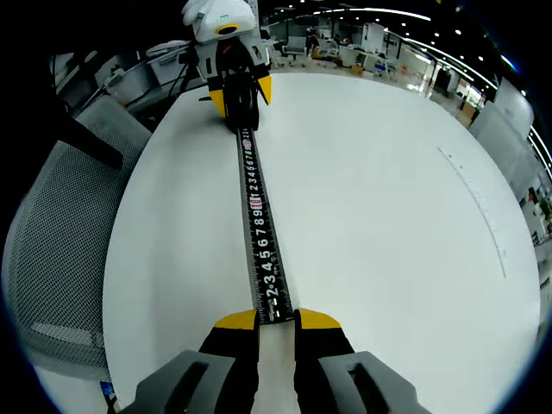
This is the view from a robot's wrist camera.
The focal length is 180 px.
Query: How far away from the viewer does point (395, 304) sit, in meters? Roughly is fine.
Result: Somewhere near 0.12 m.
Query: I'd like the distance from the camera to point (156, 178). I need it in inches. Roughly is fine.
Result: Approximately 8 in.
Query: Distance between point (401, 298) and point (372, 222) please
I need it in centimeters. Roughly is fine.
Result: approx 8 cm
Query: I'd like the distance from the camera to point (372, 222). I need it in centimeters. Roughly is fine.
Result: Roughly 16 cm from the viewpoint.
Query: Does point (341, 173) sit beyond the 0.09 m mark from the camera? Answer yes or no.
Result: Yes.
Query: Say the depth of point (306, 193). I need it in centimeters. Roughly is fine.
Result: It's 18 cm away.
